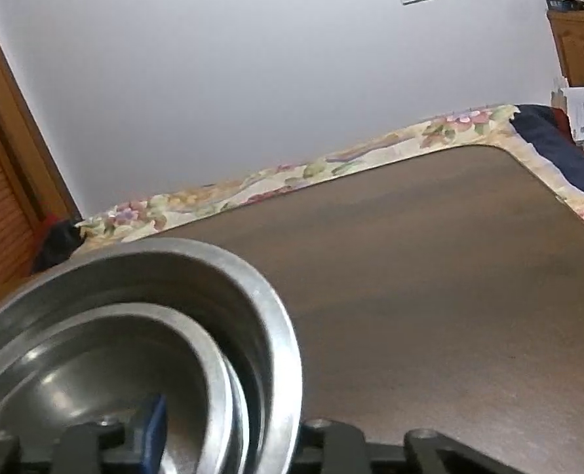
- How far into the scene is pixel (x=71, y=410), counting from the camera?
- Around 6.8 in.
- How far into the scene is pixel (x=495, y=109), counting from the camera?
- Around 50.7 in.
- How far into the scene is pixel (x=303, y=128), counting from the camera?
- Around 83.6 in.
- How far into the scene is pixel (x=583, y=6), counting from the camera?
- Around 57.9 in.
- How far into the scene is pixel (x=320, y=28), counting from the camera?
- Around 76.3 in.
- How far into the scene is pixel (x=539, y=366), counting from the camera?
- Around 6.7 in.
